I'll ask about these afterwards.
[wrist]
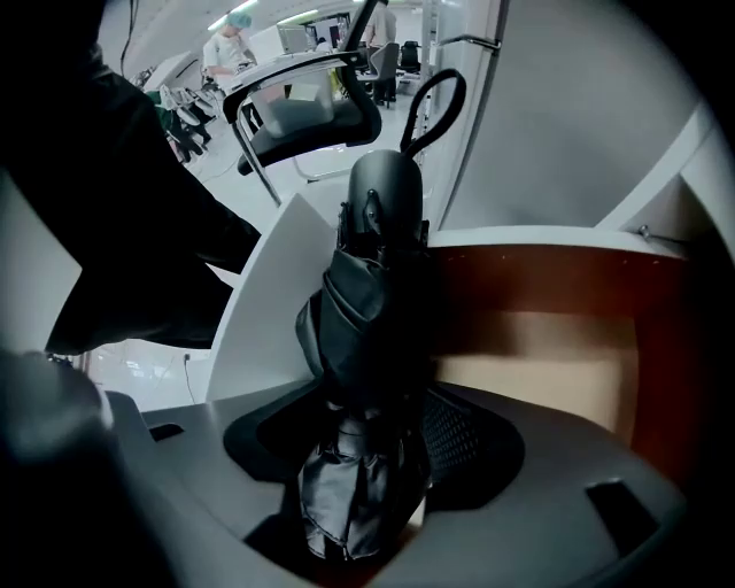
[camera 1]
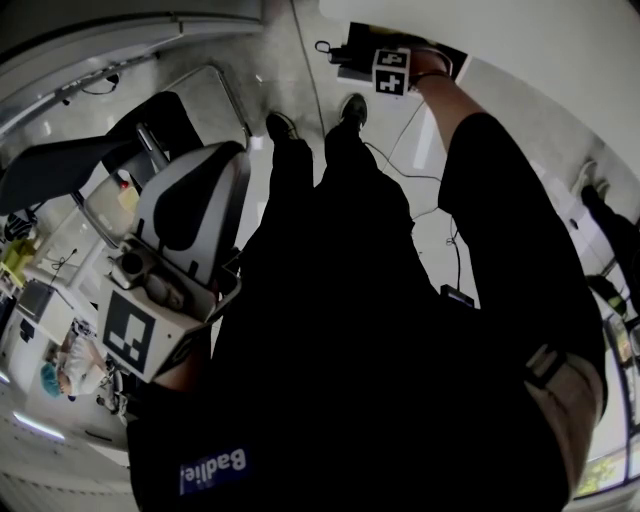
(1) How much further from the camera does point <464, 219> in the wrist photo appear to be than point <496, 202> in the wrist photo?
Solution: 0.080 m
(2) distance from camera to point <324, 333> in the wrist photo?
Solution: 0.086 m
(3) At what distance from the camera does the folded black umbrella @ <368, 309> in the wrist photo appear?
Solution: 0.071 m
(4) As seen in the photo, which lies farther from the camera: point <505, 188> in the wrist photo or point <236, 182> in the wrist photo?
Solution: point <236, 182> in the wrist photo
